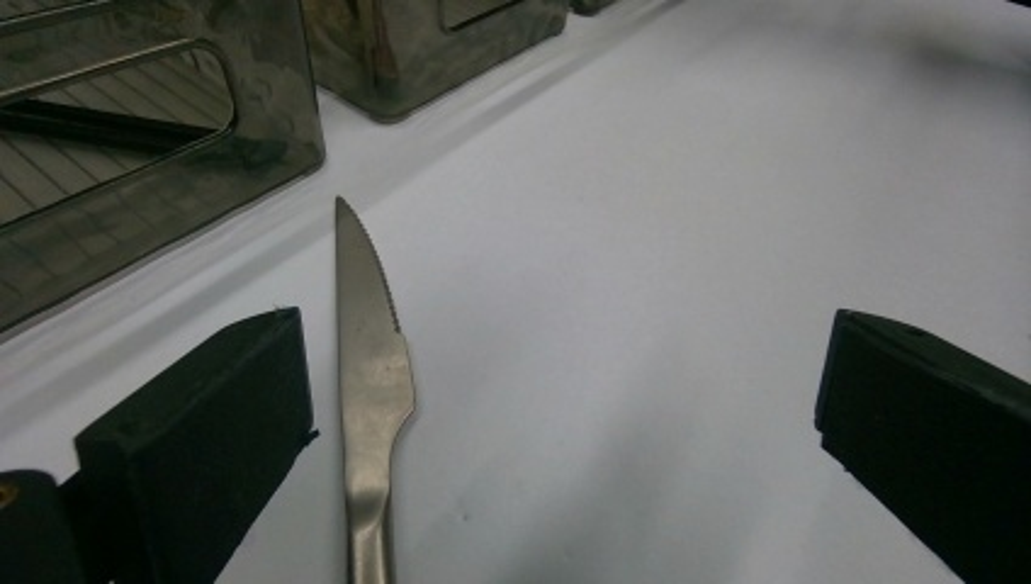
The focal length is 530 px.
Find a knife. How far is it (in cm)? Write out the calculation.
Pixel: (368, 402)
Edges: (339, 391), (414, 388)
Size in pixels = √((414 - 339)² + (391 - 388)²) = 75 px
Actual size ≈ 2.2 cm
Distance from the camera = focal length · actual size / size in pixels = 530 · 2.2 / 75 = 15.5 cm
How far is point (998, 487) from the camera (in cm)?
6.1
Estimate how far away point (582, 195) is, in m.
0.23
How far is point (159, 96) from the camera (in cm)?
23.0
